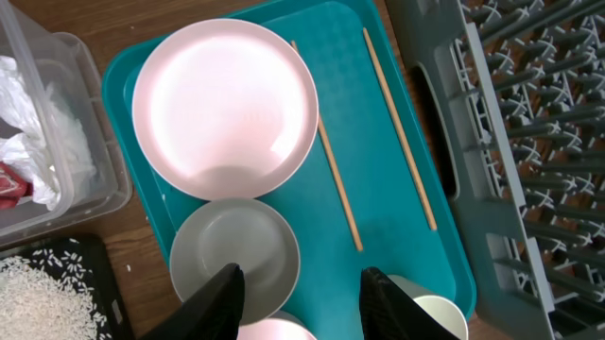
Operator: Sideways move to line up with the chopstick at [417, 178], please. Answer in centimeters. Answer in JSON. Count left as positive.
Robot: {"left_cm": -12.9}
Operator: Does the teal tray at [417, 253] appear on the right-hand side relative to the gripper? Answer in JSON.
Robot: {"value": true}
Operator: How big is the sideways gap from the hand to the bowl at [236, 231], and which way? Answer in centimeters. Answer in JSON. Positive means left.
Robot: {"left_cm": 7.1}
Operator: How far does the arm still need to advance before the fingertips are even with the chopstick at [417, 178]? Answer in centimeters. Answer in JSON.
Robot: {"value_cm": 23.7}
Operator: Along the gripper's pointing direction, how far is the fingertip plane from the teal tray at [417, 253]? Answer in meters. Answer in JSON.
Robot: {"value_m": 0.203}
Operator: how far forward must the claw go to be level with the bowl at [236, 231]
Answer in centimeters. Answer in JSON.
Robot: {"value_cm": 19.6}
